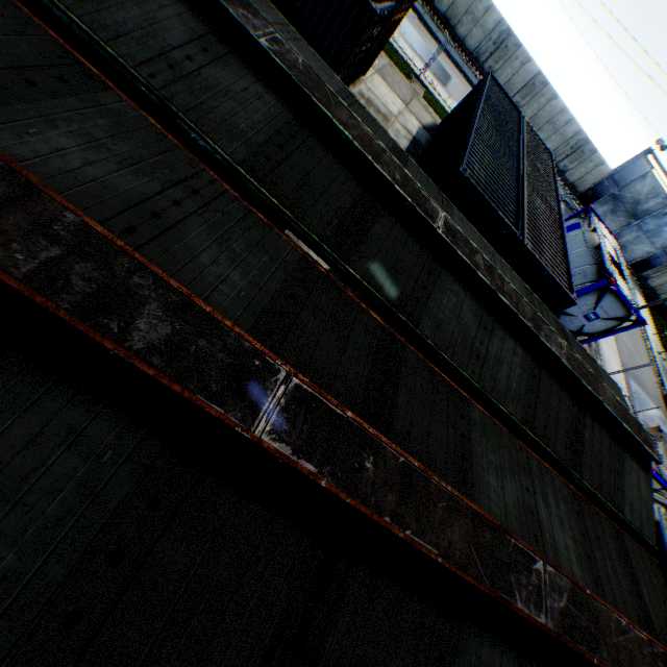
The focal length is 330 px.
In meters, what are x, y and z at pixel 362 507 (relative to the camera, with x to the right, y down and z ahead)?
(0.19, 1.14, 2.18)

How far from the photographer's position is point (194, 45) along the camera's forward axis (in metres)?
3.34

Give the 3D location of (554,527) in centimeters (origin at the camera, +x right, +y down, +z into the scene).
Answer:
(249, 218, 375)

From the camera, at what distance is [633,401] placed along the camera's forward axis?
19.8 meters

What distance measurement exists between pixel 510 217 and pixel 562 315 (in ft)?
28.3

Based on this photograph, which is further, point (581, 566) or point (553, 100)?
point (553, 100)

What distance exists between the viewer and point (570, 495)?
4395mm

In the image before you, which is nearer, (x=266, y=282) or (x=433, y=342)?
(x=266, y=282)

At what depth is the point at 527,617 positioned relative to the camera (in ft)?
8.71

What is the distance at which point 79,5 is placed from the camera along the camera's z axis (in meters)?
2.83

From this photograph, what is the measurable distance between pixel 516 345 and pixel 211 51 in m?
5.18

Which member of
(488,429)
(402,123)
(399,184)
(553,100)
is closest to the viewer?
(488,429)

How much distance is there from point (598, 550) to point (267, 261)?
17.2ft

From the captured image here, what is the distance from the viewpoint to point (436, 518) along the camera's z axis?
2512 mm

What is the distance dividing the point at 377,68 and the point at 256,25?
1573 cm

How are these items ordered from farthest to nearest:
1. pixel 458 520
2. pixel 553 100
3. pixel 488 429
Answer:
pixel 553 100
pixel 488 429
pixel 458 520

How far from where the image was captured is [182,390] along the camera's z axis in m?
1.82

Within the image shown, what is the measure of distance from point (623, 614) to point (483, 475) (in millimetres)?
2524

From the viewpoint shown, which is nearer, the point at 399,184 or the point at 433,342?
the point at 433,342

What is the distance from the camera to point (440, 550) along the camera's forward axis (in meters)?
2.42

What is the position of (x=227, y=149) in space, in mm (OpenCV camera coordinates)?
(-1018, -1770, 3209)

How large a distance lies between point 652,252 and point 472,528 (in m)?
44.2

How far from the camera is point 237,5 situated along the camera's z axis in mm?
3635
